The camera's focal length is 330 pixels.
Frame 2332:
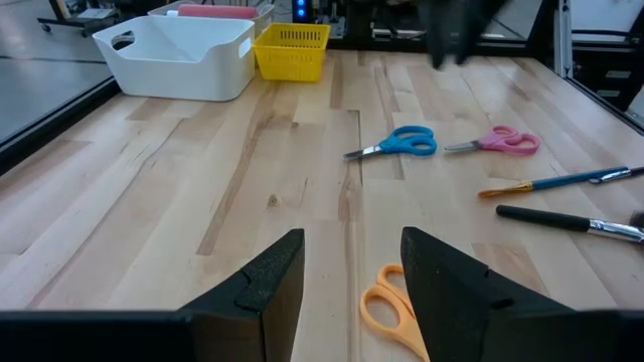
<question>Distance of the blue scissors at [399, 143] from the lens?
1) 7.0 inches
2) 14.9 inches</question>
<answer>2) 14.9 inches</answer>
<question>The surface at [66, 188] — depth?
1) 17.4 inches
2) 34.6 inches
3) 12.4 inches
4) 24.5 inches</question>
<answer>3) 12.4 inches</answer>
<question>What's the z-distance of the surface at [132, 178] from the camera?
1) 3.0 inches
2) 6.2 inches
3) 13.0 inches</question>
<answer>3) 13.0 inches</answer>
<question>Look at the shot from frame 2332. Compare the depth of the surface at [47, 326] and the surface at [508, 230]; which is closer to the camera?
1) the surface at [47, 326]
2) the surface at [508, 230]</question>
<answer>1) the surface at [47, 326]</answer>
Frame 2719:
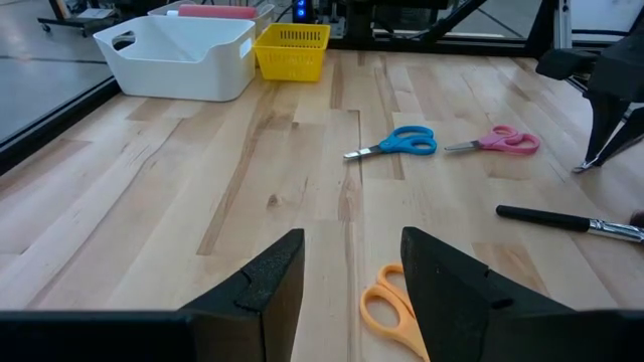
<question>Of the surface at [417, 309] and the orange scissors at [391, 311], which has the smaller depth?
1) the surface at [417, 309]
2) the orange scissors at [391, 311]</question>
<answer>1) the surface at [417, 309]</answer>
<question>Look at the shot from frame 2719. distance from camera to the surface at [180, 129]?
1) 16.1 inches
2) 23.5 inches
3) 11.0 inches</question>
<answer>1) 16.1 inches</answer>
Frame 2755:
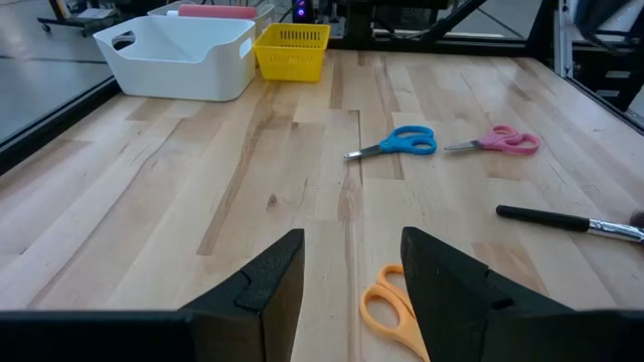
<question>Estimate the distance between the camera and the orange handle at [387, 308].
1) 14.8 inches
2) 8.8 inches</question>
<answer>2) 8.8 inches</answer>
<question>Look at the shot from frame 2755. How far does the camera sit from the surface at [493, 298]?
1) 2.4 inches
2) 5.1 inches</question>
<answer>1) 2.4 inches</answer>
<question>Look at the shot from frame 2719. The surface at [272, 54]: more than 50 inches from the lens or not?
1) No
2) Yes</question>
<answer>1) No</answer>
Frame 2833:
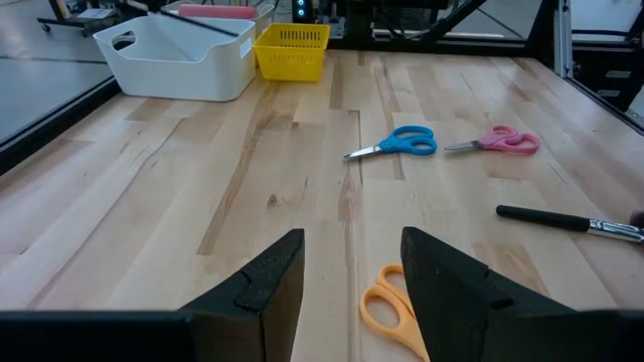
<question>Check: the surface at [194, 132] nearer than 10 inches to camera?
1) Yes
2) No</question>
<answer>2) No</answer>
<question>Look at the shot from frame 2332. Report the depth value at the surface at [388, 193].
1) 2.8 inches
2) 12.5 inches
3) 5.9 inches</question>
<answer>2) 12.5 inches</answer>
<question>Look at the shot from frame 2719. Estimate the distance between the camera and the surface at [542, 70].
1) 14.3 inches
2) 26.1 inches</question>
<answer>1) 14.3 inches</answer>
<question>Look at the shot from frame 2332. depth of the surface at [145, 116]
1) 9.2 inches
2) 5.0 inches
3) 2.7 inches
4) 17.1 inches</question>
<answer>4) 17.1 inches</answer>
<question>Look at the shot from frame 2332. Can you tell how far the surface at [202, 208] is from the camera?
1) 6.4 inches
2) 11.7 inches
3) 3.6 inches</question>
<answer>2) 11.7 inches</answer>
